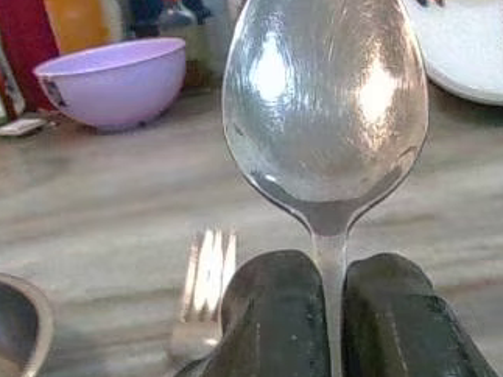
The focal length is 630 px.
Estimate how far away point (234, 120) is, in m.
0.122
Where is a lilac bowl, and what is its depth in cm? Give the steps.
Pixel: (114, 88)
Edges: (50, 101), (184, 72)
Apparent size = sqrt((184 - 50)^2 + (101 - 72)^2) = 137 px
Actual size: about 12.2 cm
Depth = focal length * actual size / apparent size = 630 * 12.2 / 137 = 56.1 cm
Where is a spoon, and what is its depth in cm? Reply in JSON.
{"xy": [324, 81], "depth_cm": 12.0}
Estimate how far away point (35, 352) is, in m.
0.211
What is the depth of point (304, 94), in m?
0.120
